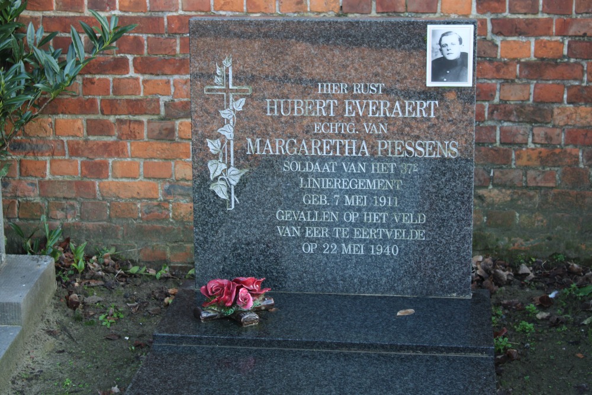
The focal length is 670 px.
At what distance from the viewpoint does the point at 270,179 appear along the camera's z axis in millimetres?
2891

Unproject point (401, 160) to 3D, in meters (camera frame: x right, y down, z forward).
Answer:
(0.45, -0.16, 2.84)

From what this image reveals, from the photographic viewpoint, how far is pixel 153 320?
10.5 feet

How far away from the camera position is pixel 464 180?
2.82m

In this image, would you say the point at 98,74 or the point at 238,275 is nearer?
the point at 238,275

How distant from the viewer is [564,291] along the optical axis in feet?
10.7

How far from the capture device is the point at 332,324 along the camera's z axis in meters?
2.60

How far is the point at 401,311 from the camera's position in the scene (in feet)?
8.94

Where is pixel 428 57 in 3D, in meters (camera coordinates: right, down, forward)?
(0.55, -0.58, 2.77)

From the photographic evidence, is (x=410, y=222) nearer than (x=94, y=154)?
Yes

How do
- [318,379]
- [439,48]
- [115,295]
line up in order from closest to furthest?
1. [318,379]
2. [439,48]
3. [115,295]

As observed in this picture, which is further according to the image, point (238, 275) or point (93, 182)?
point (93, 182)

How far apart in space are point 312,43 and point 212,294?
1.12 m

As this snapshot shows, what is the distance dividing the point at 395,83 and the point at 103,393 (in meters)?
1.73

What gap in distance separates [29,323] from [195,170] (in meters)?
1.02

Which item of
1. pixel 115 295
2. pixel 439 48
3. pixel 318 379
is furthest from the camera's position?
pixel 115 295

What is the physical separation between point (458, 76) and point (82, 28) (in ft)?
6.36

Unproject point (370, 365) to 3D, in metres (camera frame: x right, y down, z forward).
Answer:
(0.27, 0.60, 2.37)

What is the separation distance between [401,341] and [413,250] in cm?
56

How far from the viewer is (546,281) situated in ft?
11.2

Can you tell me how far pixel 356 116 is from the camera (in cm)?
283

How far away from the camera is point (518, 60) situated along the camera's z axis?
339cm

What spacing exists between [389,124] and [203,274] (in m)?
1.05
